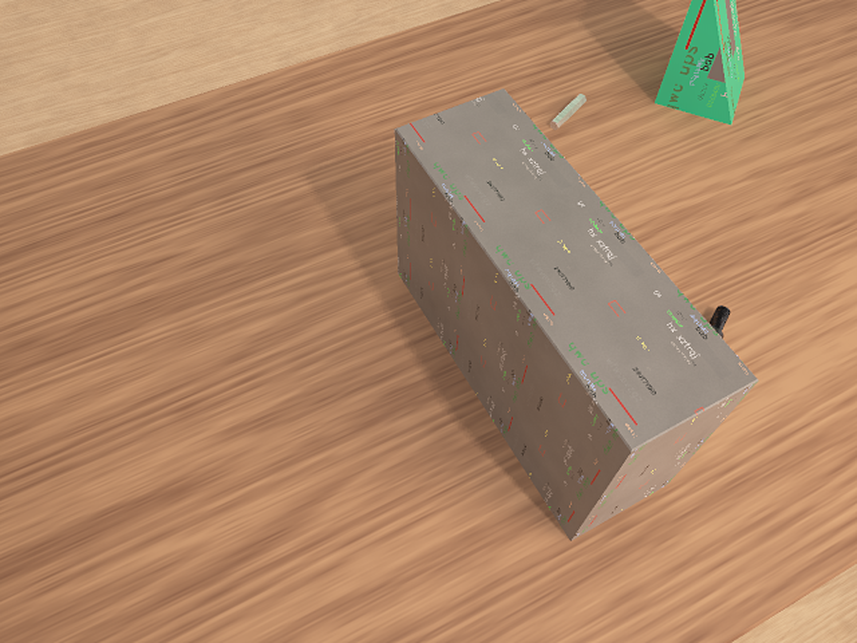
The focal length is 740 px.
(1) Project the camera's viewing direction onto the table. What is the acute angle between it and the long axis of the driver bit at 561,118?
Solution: 37 deg
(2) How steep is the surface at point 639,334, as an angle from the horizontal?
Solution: 0 deg
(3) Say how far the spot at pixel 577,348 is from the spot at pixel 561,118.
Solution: 33.0 centimetres
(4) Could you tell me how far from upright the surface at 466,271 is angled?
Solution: 0 deg
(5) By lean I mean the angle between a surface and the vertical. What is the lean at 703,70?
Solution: 0 deg
